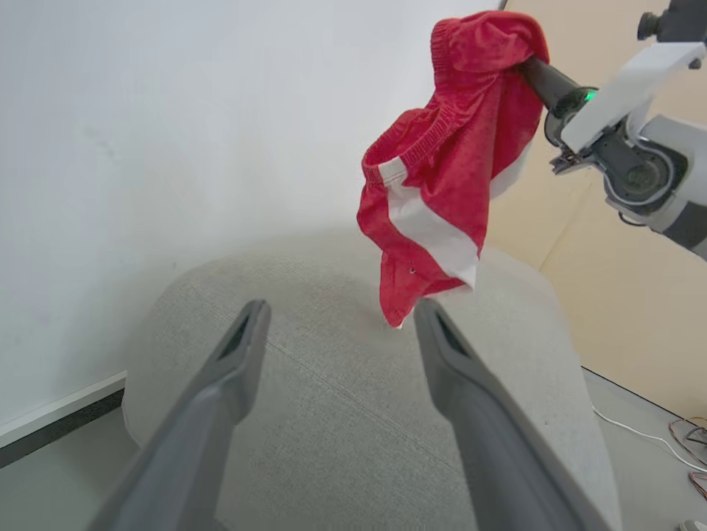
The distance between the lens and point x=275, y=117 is 61.9cm.
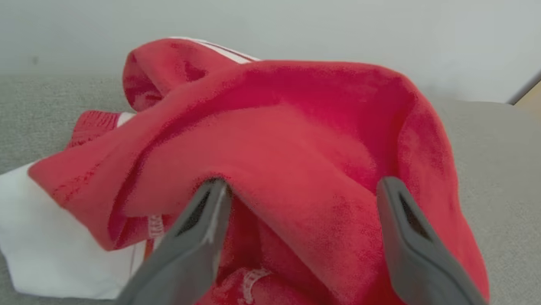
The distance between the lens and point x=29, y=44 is 37.8cm.
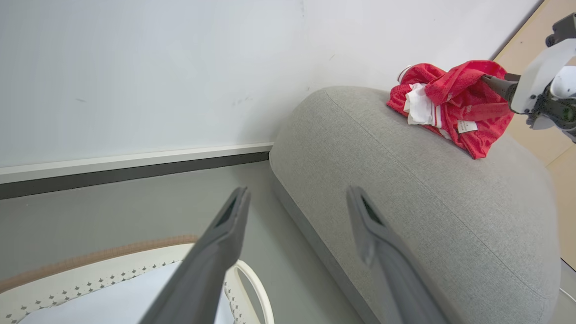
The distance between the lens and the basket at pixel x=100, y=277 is 28.9cm.
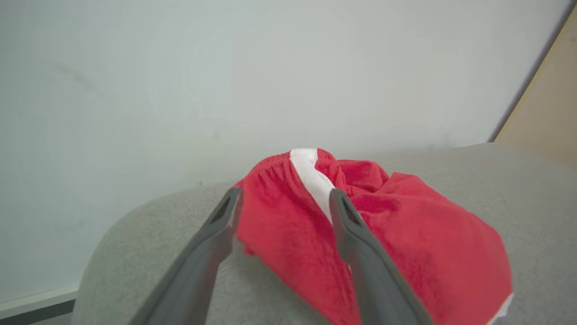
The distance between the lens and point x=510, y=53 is 53.5cm.
